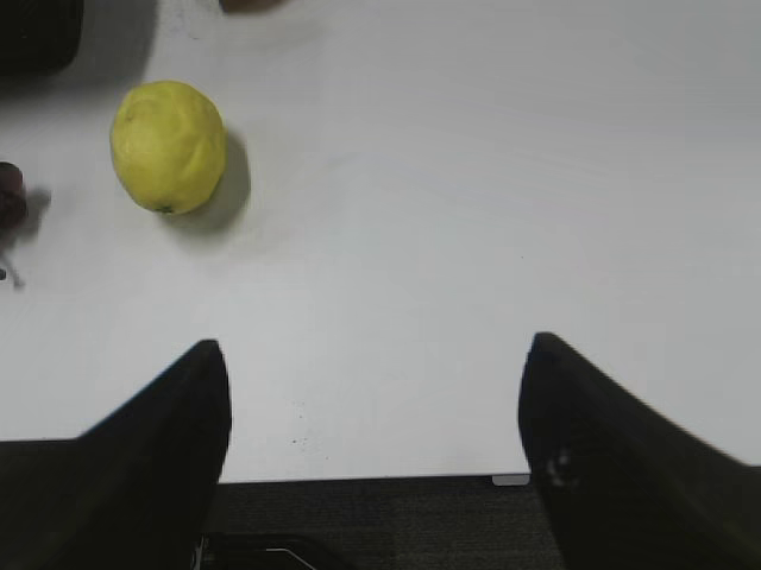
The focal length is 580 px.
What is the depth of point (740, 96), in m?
0.365
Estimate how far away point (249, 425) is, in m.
0.322
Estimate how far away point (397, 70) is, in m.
0.404
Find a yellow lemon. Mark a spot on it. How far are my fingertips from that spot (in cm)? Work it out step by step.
Where the fingertips would meet: pixel (377, 385), depth ≈ 12.1 cm
Yellow lemon: pixel (169, 144), depth ≈ 32.6 cm
Ahead = object depth − fingertip depth = 32.6 − 12.1 = 20.5 cm
Right of the fingertips ≈ -11.7 cm
Down from the fingertips ≈ -9.2 cm
Distance = √(ahead² + right² + down²) = √(20.5² + (-11.7)² + (-9.2)²) = 25.3 cm
